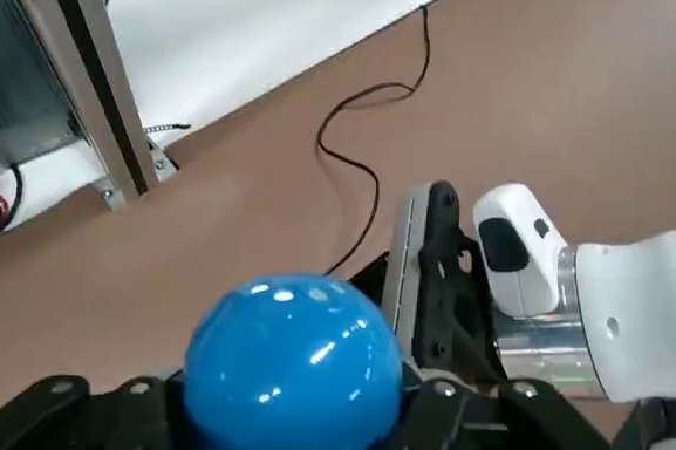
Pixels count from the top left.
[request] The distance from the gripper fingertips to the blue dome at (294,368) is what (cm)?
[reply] 5.6 cm.
